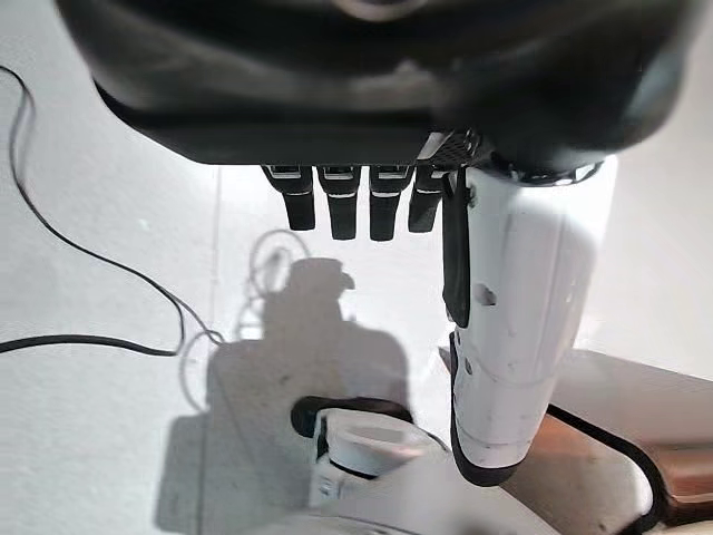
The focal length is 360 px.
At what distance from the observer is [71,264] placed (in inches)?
20.72

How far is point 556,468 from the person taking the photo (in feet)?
1.901

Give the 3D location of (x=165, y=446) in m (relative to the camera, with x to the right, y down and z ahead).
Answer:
(-0.281, 0.258, 0.507)

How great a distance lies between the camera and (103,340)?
1.698 ft

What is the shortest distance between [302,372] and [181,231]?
0.939 feet

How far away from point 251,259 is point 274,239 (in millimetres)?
48

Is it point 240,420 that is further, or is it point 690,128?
point 690,128

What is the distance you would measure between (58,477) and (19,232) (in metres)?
0.345

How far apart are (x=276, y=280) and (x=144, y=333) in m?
0.201

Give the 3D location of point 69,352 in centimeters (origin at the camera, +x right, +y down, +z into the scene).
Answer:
(-41.7, 12.7, 50.9)

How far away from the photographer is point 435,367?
1.927ft

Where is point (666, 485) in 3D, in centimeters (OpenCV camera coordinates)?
(18.7, 13.9, 22.4)

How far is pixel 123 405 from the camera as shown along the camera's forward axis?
50.8 cm

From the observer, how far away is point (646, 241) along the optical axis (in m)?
0.682

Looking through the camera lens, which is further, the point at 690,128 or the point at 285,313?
the point at 690,128

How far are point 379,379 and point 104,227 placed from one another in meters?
0.475

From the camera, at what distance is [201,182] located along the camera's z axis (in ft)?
1.884

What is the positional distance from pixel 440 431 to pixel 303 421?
215 mm

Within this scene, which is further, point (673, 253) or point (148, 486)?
point (673, 253)

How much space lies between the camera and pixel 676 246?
68.5cm

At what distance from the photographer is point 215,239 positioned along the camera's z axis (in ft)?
1.851
